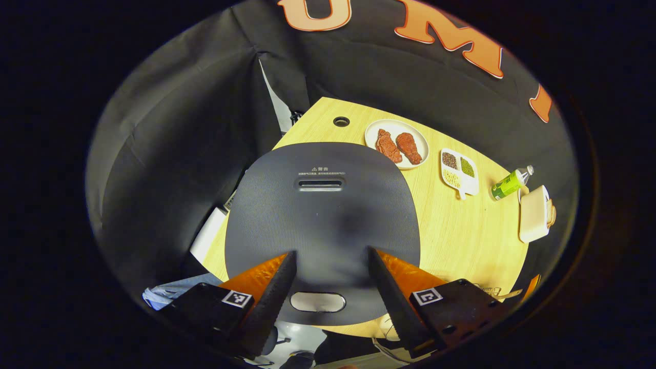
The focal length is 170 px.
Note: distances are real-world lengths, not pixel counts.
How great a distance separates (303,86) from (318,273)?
0.98m

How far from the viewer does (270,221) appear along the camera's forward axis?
0.17m

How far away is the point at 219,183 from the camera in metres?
0.83

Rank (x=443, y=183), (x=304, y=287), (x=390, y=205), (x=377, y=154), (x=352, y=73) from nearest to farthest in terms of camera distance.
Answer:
(x=304, y=287)
(x=390, y=205)
(x=377, y=154)
(x=443, y=183)
(x=352, y=73)

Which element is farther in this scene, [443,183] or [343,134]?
[343,134]

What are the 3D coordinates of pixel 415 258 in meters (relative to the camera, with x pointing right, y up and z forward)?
(0.096, -0.089, 0.146)

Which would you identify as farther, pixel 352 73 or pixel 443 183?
pixel 352 73

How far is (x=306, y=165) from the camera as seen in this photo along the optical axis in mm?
206

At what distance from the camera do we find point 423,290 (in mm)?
67

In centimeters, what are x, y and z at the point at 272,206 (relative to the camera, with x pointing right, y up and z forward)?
(-6.5, -2.4, 18.2)

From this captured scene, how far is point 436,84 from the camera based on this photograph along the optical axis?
0.33m

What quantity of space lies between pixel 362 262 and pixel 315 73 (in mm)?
816

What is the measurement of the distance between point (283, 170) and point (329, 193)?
69 mm

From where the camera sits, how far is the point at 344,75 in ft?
1.68

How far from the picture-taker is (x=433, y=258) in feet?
0.96

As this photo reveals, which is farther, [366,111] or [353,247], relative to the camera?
[366,111]

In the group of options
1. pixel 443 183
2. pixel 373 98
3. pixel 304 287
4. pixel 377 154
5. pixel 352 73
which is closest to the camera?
pixel 304 287

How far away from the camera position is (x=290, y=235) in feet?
0.54

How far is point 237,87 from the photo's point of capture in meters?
0.58

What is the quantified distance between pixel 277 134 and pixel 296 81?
568 millimetres

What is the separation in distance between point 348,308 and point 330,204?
135 millimetres

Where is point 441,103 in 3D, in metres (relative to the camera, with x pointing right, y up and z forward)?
(0.385, 0.327, 0.384)

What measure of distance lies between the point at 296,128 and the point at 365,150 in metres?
0.37
